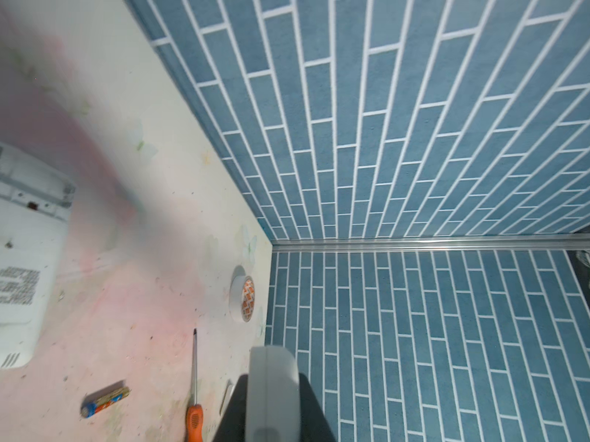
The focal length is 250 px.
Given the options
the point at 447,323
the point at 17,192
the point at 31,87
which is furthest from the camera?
the point at 447,323

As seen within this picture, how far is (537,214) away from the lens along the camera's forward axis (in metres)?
0.663

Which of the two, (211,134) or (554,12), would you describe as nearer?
(554,12)

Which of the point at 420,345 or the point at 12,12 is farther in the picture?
the point at 420,345

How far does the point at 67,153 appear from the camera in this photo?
19.2cm

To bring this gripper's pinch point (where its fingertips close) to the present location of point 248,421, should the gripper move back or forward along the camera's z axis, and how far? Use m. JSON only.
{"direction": "back", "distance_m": 0.027}

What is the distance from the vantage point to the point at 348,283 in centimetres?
81.1

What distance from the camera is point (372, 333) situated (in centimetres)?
73.6

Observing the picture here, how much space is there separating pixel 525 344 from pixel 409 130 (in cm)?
63.0

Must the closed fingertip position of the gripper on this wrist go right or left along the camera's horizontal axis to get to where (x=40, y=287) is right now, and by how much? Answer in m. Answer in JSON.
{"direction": "left", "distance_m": 0.166}

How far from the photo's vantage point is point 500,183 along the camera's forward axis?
0.561m

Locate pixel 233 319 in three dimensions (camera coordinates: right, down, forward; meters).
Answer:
(-0.131, 0.195, 0.495)

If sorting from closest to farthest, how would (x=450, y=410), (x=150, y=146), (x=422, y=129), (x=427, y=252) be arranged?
1. (x=150, y=146)
2. (x=422, y=129)
3. (x=450, y=410)
4. (x=427, y=252)

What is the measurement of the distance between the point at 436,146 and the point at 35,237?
0.549m

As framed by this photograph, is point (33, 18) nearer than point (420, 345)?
Yes

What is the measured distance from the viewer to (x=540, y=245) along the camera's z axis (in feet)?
2.480

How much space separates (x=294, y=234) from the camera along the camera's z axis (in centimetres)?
83.4

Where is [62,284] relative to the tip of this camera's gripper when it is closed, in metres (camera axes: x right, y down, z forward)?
(-0.178, -0.011, 0.089)

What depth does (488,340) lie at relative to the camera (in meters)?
0.688

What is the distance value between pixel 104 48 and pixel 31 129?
0.114 m

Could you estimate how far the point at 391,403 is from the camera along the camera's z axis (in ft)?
2.148

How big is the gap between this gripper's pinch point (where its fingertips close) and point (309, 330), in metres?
0.731

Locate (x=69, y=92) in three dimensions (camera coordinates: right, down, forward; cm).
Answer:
(-19.0, -10.1, 19.7)

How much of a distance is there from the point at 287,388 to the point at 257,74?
0.388 meters

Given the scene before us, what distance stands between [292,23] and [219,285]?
1.247 ft

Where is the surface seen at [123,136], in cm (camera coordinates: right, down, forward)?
(-18.1, -8.3, 24.9)

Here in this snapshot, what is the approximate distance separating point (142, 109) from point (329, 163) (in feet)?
1.139
